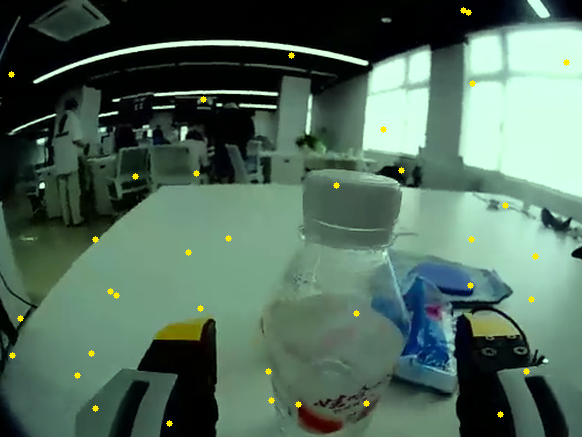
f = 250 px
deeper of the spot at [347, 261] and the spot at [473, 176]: spot at [473, 176]
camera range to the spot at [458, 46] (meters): 1.99
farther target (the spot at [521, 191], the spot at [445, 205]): spot at [521, 191]
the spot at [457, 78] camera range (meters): 2.14
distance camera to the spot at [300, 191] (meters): 0.90
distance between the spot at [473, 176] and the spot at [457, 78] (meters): 1.28
